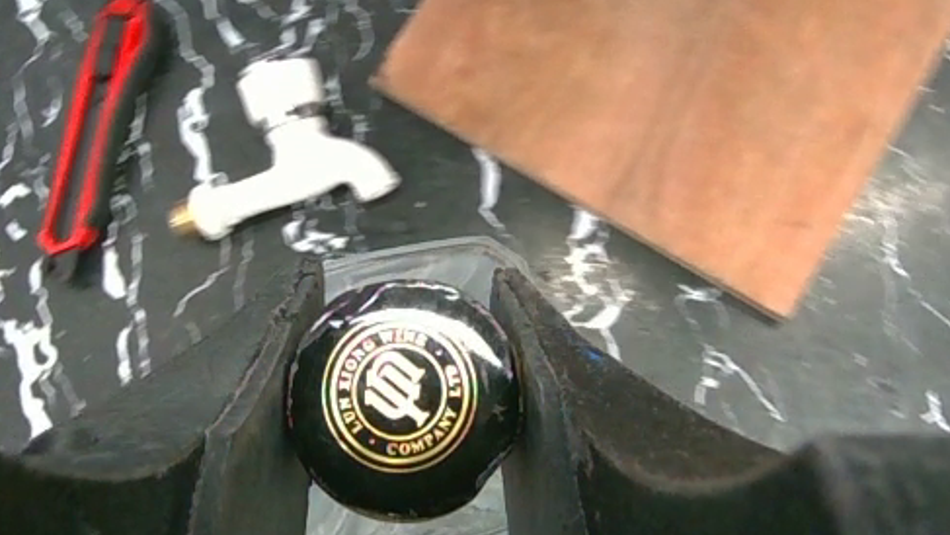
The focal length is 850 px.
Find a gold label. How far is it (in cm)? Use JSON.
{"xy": [396, 375], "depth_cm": 11.3}
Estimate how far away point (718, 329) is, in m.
0.37
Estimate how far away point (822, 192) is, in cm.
36.7
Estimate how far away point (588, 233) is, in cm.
39.4
